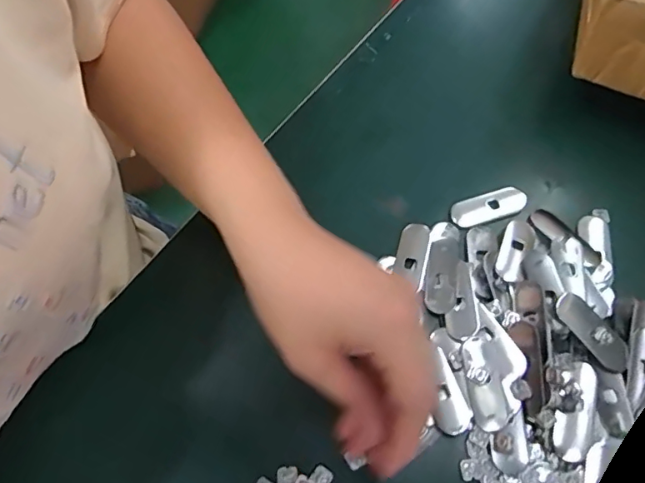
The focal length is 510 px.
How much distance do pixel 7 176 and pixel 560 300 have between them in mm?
281

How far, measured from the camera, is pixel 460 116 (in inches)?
15.16

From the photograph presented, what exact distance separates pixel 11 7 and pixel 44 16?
0.84 inches

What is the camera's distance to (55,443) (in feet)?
0.940

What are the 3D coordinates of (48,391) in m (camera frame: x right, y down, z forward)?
(-0.159, 0.087, 0.298)

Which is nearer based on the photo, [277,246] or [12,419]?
[277,246]

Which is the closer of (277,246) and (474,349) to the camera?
(277,246)

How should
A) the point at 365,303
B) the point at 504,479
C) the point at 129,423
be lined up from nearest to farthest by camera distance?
the point at 365,303 < the point at 504,479 < the point at 129,423

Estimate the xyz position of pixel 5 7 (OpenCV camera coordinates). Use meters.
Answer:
(-0.123, -0.091, 0.200)

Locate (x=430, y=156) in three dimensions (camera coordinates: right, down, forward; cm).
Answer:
(7.7, -6.0, 36.5)

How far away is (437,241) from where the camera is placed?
0.326 metres

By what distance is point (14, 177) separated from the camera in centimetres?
19.3

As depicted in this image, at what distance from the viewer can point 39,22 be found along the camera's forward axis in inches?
8.73

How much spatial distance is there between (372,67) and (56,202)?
262mm

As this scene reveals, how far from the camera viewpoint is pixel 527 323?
0.957 ft

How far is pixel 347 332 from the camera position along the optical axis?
223 mm

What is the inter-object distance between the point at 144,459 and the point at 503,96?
0.351 m

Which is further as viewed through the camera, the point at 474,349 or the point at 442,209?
the point at 442,209

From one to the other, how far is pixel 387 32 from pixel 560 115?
0.147 m

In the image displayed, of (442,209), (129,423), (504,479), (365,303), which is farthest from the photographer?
(442,209)

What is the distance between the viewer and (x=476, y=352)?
29.0 cm

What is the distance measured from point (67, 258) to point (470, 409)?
21.8 cm

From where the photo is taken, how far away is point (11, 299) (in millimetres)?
209
